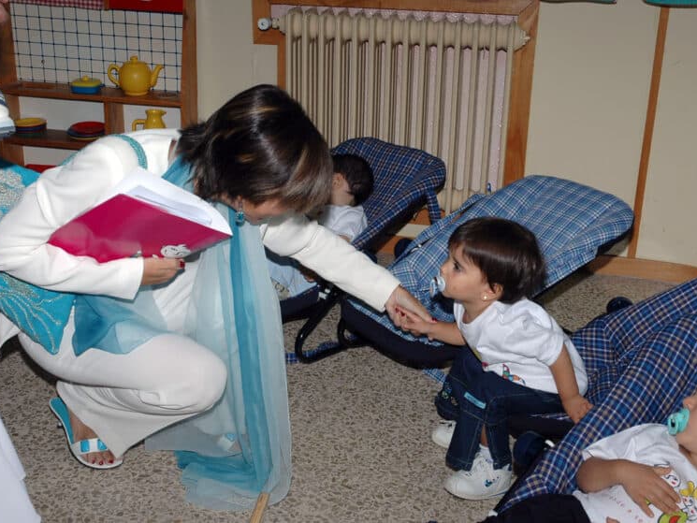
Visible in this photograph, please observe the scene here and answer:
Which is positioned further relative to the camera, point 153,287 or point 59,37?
point 59,37

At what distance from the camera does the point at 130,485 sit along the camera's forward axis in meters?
2.19

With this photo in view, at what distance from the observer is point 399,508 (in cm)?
213

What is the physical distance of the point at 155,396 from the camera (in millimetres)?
1993

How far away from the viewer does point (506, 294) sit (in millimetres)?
2051

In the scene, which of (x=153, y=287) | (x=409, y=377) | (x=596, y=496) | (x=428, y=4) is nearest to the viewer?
(x=596, y=496)

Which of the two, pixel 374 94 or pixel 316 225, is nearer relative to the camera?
pixel 316 225

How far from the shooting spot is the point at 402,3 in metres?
3.42

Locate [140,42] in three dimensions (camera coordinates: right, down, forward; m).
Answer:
(-0.91, -0.96, 3.76)

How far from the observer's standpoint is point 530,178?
2.64 metres

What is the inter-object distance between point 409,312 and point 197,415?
60 cm

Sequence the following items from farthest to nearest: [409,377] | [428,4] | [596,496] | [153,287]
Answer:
[428,4]
[409,377]
[153,287]
[596,496]

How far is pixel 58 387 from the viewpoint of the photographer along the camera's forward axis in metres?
2.27

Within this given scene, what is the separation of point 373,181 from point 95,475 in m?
1.41

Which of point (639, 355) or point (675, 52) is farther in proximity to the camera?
point (675, 52)

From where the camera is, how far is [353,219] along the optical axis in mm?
2953

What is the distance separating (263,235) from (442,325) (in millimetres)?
516

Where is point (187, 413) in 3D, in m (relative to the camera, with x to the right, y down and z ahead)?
(-0.39, 0.37, 2.06)

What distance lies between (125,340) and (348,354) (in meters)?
1.04

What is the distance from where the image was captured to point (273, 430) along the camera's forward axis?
2.09 metres

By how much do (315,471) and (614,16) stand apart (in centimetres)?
209

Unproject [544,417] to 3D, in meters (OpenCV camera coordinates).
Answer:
(0.47, 0.37, 2.02)

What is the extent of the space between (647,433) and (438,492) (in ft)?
2.03
